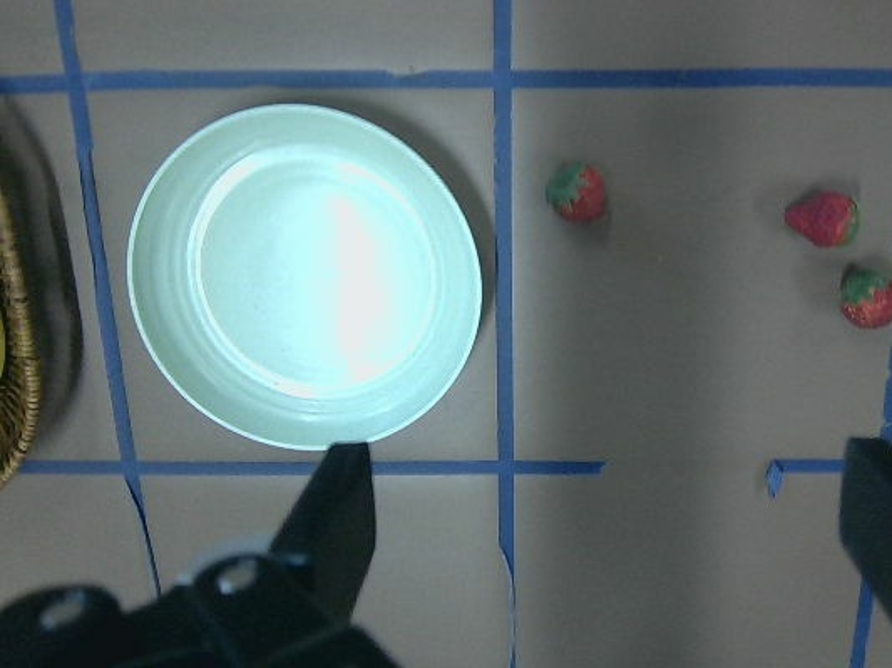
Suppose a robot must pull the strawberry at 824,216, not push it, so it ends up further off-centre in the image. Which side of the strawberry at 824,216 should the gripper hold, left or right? Right
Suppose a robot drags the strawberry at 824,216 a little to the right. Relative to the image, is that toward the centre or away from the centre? Away from the centre
